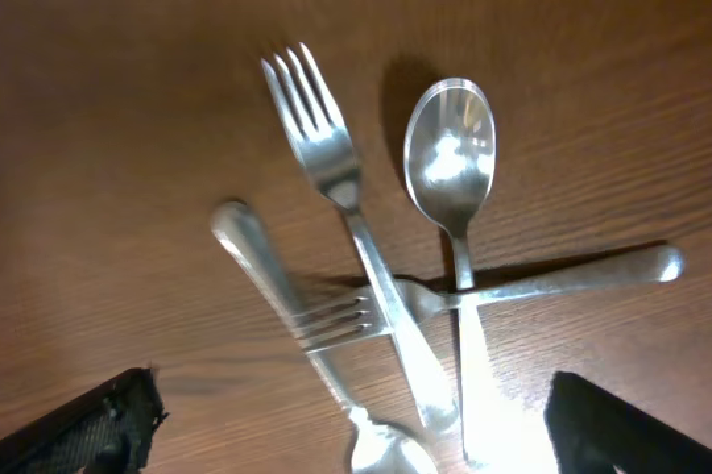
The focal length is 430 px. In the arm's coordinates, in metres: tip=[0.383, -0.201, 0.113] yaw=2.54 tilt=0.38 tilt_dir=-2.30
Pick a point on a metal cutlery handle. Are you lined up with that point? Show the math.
Metal cutlery handle: pixel (236, 224)
Going straight down, the gripper lands at: (336, 295)
Offset right in the picture ≈ -0.048 m
Offset up in the picture ≈ 0.034 m
Picture right, in the arm's axes = (cos(yaw), sin(yaw)) = (cos(2.54), sin(2.54)) = (-0.824, 0.566)
Picture up, in the arm's axes = (-sin(yaw), cos(yaw)) = (-0.566, -0.824)
Move = offset right × picture right + offset up × picture up = -0.048 × (-0.824, 0.566) + 0.034 × (-0.566, -0.824) = (0.020, -0.055) m
New position = tip + move = (0.383, -0.201) + (0.020, -0.055) = (0.403, -0.256) m
Length of the move = √(0.020² + (-0.055)²) = 0.059 m
Lined up (within 0.02 m)? 0.059 ≥ 0.02, so no
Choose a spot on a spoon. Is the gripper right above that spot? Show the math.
Spoon: pixel (450, 137)
Going straight down, the gripper lands at: (336, 295)
Offset right in the picture ≈ 0.052 m
Offset up in the picture ≈ 0.076 m
Picture right, in the arm's axes = (cos(yaw), sin(yaw)) = (cos(2.54), sin(2.54)) = (-0.824, 0.566)
Picture up, in the arm's axes = (-sin(yaw), cos(yaw)) = (-0.566, -0.824)
Move = offset right × picture right + offset up × picture up = 0.052 × (-0.824, 0.566) + 0.076 × (-0.566, -0.824) = (-0.086, -0.033) m
New position = tip + move = (0.383, -0.201) + (-0.086, -0.033) = (0.297, -0.234) m
Length of the move = √((-0.086)² + (-0.033)²) = 0.092 m
Lined up (within 0.02 m)? 0.092 ≥ 0.02, so no
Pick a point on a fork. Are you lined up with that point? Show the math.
Fork: pixel (313, 119)
Going straight down, the gripper lands at: (336, 295)
Offset right in the picture ≈ -0.011 m
Offset up in the picture ≈ 0.083 m
Picture right, in the arm's axes = (cos(yaw), sin(yaw)) = (cos(2.54), sin(2.54)) = (-0.824, 0.566)
Picture up, in the arm's axes = (-sin(yaw), cos(yaw)) = (-0.566, -0.824)
Move = offset right × picture right + offset up × picture up = -0.011 × (-0.824, 0.566) + 0.083 × (-0.566, -0.824) = (-0.038, -0.075) m
New position = tip + move = (0.383, -0.201) + (-0.038, -0.075) = (0.345, -0.276) m
Length of the move = √((-0.038)² + (-0.075)²) = 0.084 m
Lined up (within 0.02 m)? 0.084 ≥ 0.02, so no
